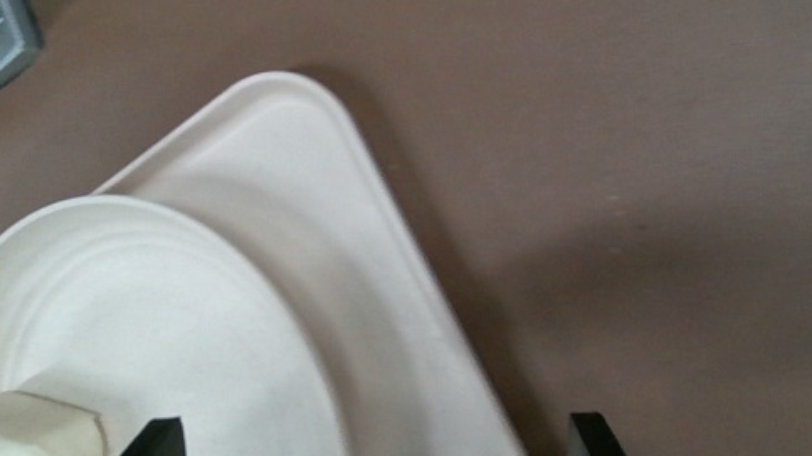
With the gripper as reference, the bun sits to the left.
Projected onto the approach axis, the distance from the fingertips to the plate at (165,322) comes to 9.1 cm.
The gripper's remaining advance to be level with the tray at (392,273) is 6.1 cm.
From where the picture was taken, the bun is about 23.1 cm away.
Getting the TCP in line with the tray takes 0.2 cm right and 2.4 cm up.
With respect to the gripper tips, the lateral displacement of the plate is 8.8 cm left.
